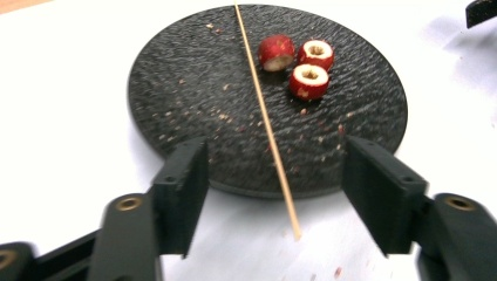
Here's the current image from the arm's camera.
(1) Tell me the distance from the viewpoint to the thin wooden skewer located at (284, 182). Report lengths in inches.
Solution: Close to 5.7 inches.
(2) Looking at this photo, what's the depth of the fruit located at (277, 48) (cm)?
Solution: Somewhere near 19.7 centimeters.
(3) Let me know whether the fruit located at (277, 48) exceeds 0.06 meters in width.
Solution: No.
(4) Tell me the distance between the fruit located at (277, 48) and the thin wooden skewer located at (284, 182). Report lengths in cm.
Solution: Approximately 10.9 centimeters.
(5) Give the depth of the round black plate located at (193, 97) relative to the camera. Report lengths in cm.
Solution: 18.9 centimeters or so.
